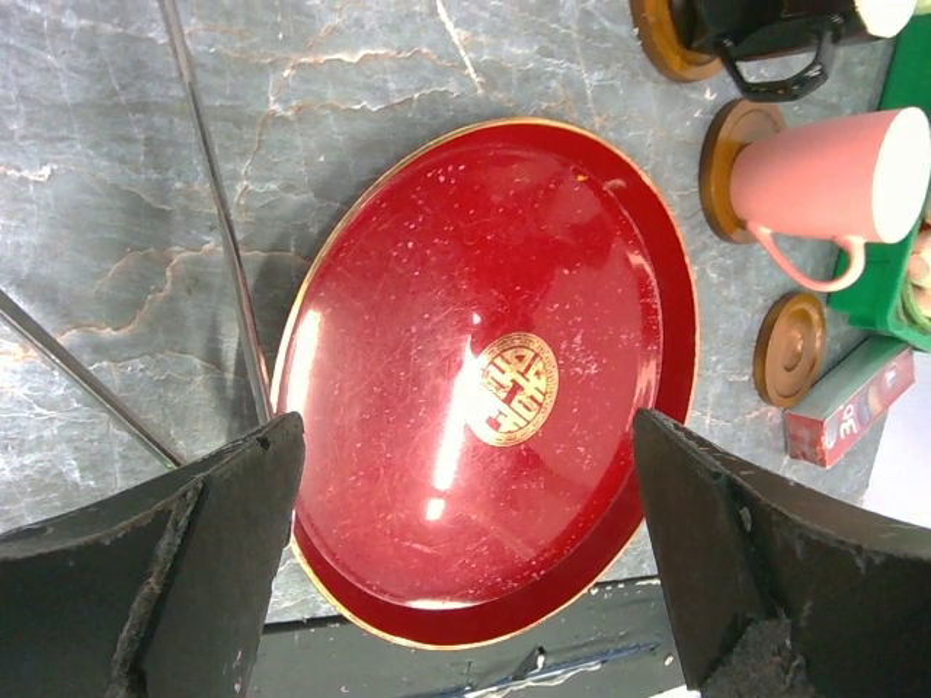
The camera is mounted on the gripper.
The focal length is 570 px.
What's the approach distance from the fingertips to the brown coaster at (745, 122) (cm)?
~31.9 centimetres.

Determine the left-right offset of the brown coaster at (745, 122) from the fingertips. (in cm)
Right by 20.5 centimetres.

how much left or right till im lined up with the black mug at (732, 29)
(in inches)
Right by 6.1 inches.

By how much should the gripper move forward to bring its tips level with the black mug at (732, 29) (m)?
~0.275 metres.

